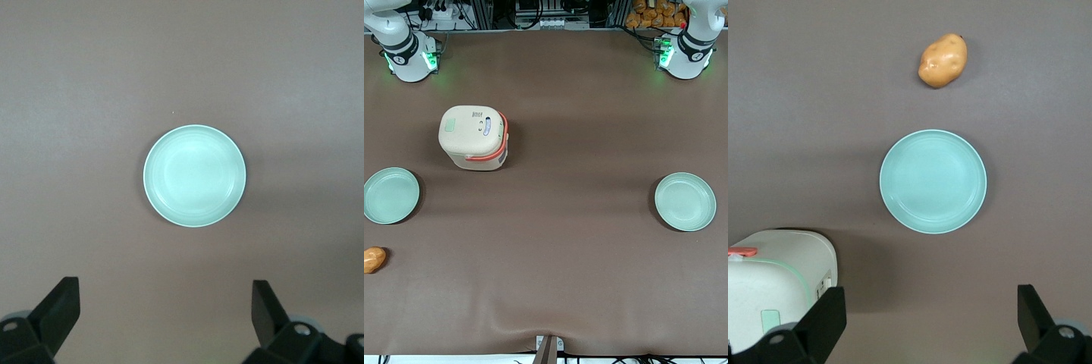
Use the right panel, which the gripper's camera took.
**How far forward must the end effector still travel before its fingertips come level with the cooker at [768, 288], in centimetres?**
25.0 cm forward.

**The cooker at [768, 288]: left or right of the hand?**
Left!

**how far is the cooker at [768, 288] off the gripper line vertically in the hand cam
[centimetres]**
The cooker at [768, 288] is 13.5 cm down.

